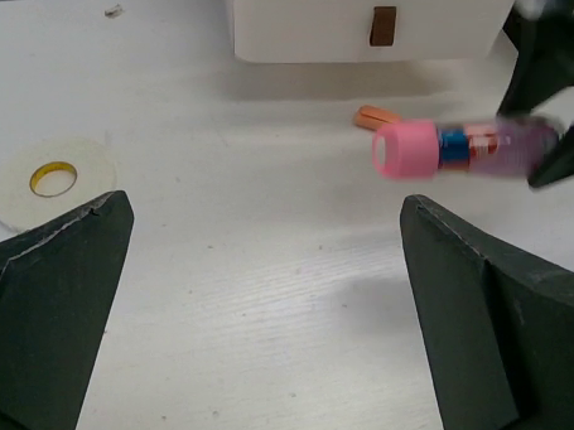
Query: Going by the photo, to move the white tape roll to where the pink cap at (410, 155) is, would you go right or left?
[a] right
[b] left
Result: a
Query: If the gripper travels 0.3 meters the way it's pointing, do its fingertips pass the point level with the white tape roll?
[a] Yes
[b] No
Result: a
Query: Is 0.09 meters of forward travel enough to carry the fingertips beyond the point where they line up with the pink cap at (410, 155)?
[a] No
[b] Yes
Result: a
